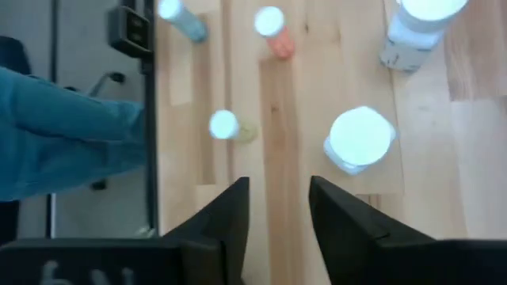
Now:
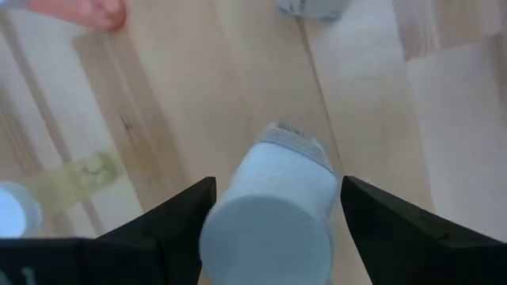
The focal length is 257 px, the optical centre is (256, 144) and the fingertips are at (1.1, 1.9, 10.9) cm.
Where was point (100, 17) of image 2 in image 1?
[282, 51]
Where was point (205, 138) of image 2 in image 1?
[318, 126]
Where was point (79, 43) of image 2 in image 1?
[262, 63]
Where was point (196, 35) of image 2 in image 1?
[329, 69]
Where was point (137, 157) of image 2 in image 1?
[272, 129]
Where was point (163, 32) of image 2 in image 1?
[311, 65]
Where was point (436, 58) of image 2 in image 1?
[470, 104]
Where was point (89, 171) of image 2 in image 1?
[245, 129]
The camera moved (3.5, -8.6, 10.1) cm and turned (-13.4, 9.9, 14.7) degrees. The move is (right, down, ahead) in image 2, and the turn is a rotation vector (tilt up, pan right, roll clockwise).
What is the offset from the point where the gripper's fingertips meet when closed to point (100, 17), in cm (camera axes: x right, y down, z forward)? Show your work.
In image 1: (282, 51)
Lens distortion: small
Corrected for the turn = (282, 51) rotated by (13.4, -9.9, -14.7) degrees = (202, -23)
Disparity in x = 202 - 100 = 102 px
Pixels from centre = 202 - 256 = -54 px
Depth = (focal length · move right - pixels from centre · move ahead) / disparity = (257 · 3.5 - (-54) · 10.1) / 102 = (899.5 - (-545.4)) / 102 = 1444.9 / 102 = 14.2 cm
Right of the camera ≈ -8.8 cm
Down from the camera ≈ -7.2 cm
From the fingertips = (right, down, depth) - fingertips = (-8.8, -7.2, 14.2) - (1.1, 1.9, 10.9) = (-9.9, -9.1, 3.3) cm
Between the fingers? no
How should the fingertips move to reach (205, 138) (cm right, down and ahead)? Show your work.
In image 1: (318, 126)
Lens distortion: small
Corrected for the turn = (318, 126) rotated by (13.4, -9.9, -14.7) degrees = (260, 55)
Disparity in y = 55 - 138 = -83 px
Pixels from centre = 55 - 144 = -89 px
Depth = (focal length · move down - pixels from centre · move ahead) / disparity = (257 · (-8.6) - (-89) · 10.1) / (-83) = (-2210.2 - (-898.9)) / (-83) = -1311.3 / (-83) = 15.8 cm
Right of the camera = (x - centre x) · depth / focal length = (205 - 256) · 15.8 / 257 = -3.1 cm
Down from the camera = (y - centre y) · depth / focal length = (138 - 144) · 15.8 / 257 = -0.4 cm
From the fingertips = (right, down, depth) - fingertips = (-3.1, -0.4, 15.8) - (1.1, 1.9, 10.9) = (-4.2, -2.3, 4.9) cm
Between the fingers? no
